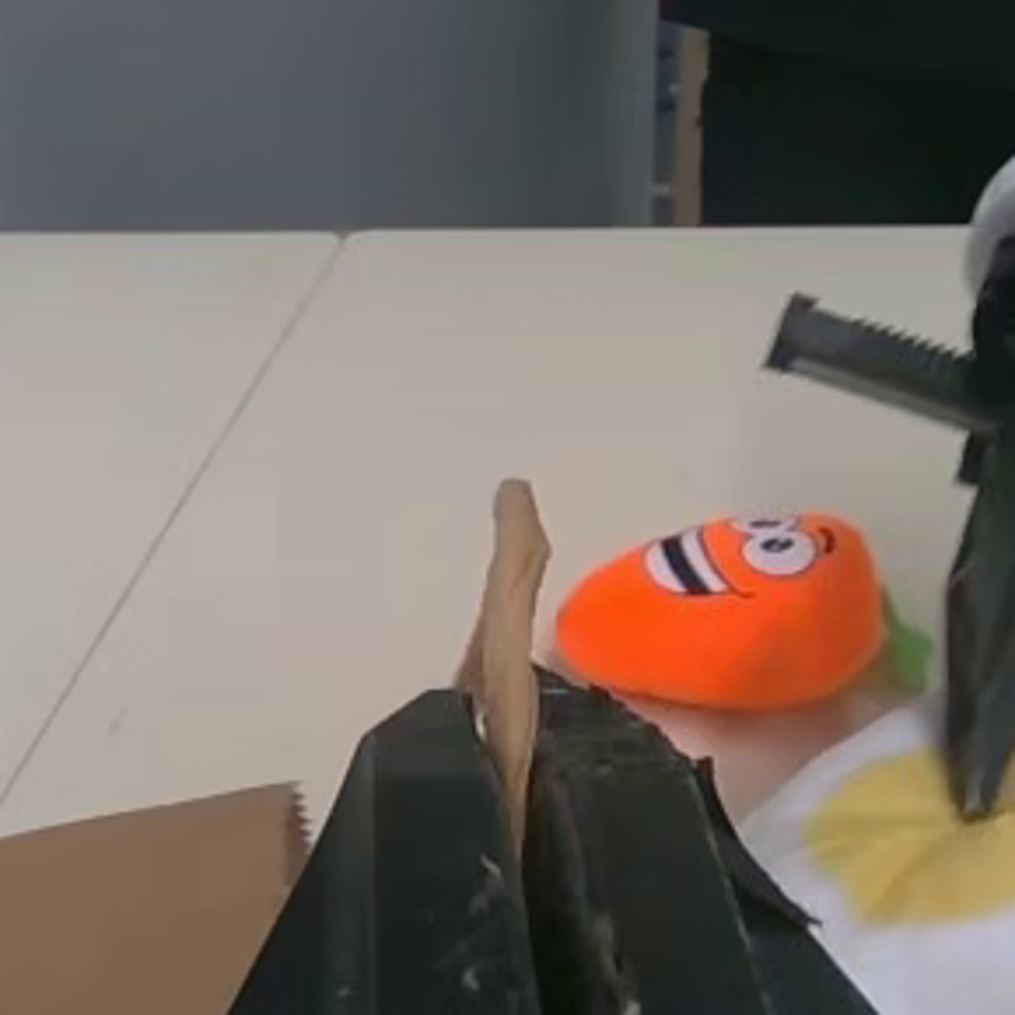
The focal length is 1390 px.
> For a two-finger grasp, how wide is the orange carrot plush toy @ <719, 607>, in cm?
5.8 centimetres
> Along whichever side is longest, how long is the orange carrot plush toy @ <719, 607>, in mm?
94 millimetres
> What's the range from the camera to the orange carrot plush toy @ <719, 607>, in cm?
39.0 centimetres
